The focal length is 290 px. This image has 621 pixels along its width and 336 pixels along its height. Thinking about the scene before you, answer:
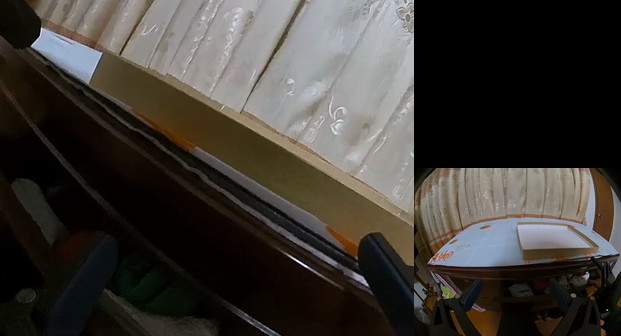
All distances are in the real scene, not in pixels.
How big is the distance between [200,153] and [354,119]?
23.36 inches

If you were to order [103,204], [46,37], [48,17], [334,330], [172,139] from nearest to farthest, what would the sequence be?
[334,330]
[172,139]
[103,204]
[46,37]
[48,17]

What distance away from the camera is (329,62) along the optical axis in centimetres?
63.8

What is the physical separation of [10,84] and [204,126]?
224mm

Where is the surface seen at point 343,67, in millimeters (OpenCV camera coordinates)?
(324, -238, 613)

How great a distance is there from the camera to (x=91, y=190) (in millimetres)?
185

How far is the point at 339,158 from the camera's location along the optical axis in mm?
645

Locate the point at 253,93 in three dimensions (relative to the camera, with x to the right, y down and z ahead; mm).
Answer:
(119, -192, 724)

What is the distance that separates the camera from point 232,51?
738 millimetres

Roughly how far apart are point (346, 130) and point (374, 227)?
575mm

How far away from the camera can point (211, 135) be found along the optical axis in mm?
160

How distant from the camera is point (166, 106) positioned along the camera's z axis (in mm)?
171

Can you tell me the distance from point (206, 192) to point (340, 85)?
0.61 metres

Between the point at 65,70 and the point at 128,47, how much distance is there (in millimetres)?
752

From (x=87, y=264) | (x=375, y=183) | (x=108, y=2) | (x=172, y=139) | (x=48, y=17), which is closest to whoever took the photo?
(x=87, y=264)

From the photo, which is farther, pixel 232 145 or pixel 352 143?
pixel 352 143

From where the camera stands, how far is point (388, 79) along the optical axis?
22.75 inches

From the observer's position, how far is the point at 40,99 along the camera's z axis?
0.663 feet

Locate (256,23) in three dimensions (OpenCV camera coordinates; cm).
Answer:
(12.6, -38.1, 69.5)

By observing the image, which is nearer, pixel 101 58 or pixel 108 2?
pixel 101 58

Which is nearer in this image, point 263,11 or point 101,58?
point 101,58

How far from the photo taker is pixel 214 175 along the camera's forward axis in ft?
0.49

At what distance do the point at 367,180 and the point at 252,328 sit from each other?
597 millimetres
